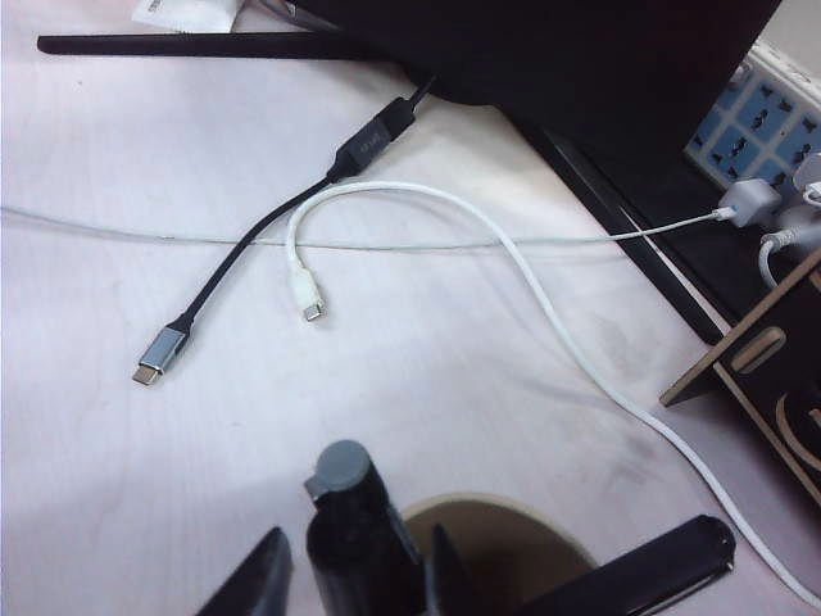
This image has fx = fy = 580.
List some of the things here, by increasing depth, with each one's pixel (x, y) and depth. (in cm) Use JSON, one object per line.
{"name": "brown cup", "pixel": [512, 555], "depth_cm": 16.8}
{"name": "wooden organizer box", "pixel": [775, 350], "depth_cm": 25.4}
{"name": "black monitor", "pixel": [631, 81], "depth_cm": 33.7}
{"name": "black USB-C adapter cable", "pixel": [353, 157], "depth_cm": 37.0}
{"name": "thin white cable", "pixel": [766, 248], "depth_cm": 40.1}
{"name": "white power adapter", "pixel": [751, 202], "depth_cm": 42.4}
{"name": "blue white power strip", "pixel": [766, 122], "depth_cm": 43.5}

